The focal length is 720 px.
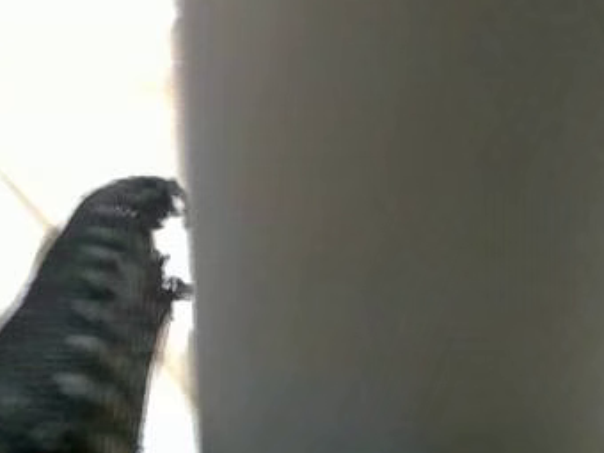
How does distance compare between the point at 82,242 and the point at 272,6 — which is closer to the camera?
the point at 272,6

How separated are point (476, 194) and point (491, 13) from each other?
0.015m

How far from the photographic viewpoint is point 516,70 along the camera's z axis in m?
0.054

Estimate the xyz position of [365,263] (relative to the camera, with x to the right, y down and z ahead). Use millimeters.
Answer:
(5, 3, 64)

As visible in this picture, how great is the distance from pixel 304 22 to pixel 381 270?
0.022 metres

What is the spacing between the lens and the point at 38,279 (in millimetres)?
74

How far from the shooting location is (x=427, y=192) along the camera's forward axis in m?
0.060

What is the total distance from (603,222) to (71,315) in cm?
4.8

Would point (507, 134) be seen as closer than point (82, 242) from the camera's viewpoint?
Yes

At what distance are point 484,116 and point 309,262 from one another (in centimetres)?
2.0

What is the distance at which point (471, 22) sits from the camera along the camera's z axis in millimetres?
53

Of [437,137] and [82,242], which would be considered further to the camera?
[82,242]

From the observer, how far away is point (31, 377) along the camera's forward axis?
2.52 inches

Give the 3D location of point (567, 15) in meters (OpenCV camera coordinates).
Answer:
(0.019, -0.015, 0.052)

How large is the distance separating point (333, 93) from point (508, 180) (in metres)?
0.016

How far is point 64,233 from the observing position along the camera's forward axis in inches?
3.21

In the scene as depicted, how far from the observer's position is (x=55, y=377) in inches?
2.54

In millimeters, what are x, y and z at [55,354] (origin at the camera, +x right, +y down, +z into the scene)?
(-22, 12, 65)

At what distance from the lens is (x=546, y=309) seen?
6.3cm

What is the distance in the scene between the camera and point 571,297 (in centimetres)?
6.3
